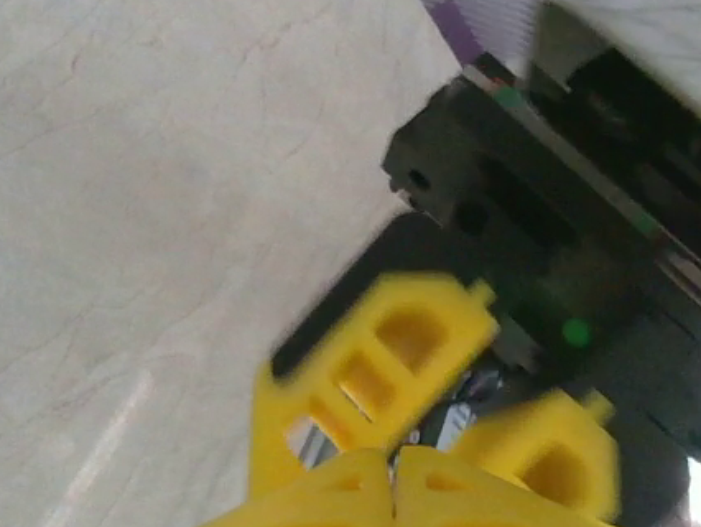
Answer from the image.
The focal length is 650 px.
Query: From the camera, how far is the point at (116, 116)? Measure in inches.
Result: 13.6 inches
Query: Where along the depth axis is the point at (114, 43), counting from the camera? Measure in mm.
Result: 350 millimeters
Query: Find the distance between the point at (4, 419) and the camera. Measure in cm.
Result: 29.3 centimeters
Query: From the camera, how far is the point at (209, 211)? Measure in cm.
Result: 38.3 centimeters
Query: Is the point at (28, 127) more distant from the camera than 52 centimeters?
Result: No
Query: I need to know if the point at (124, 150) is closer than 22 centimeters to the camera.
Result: No
